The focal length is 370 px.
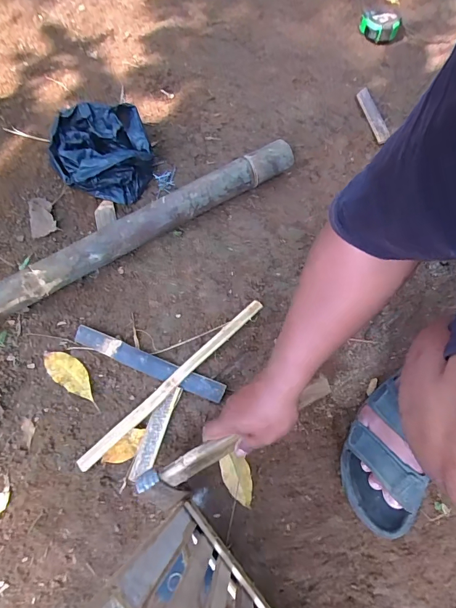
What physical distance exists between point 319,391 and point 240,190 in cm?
37.0

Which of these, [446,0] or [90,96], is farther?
[446,0]

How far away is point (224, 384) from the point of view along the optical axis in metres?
0.573

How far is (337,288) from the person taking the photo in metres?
0.352

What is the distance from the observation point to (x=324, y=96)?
795 mm

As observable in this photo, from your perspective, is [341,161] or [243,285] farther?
[341,161]

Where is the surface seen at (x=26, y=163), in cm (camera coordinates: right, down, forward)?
(-37.7, -26.3, 70.1)

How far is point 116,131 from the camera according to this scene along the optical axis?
2.064ft

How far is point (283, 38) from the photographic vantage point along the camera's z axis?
0.848m

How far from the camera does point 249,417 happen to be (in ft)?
1.417

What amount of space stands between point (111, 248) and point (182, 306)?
5.69 inches

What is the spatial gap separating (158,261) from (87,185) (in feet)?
0.569

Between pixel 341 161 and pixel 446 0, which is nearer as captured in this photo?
pixel 341 161

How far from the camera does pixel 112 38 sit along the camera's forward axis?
0.840 metres

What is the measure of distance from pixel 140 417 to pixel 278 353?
0.807 feet

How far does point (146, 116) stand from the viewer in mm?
764

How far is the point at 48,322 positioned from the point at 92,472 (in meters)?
0.238

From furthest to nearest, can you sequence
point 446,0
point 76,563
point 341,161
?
point 446,0 → point 341,161 → point 76,563

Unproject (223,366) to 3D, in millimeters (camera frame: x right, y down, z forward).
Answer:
(-6, 98, 588)

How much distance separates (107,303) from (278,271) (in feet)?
0.958

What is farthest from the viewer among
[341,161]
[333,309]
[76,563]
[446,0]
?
[446,0]

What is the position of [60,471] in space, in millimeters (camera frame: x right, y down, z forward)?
(-235, 235, 527)

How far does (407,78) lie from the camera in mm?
803
